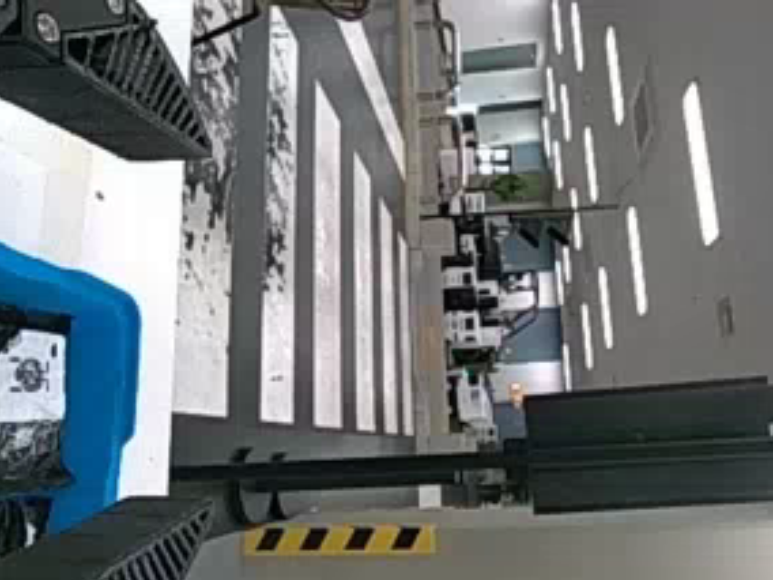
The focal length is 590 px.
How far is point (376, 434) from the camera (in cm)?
493.0
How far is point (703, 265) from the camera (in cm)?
438.4
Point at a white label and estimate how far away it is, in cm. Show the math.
Pixel: (28, 366)
Edge pixels: (25, 330), (25, 420)
Apparent size = 420 - 330 = 90 px
True size ≈ 6.5 cm
Distance = focal length × true size / apparent size = 590 × 6.5 / 90 = 42.6 cm
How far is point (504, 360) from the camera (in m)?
7.430
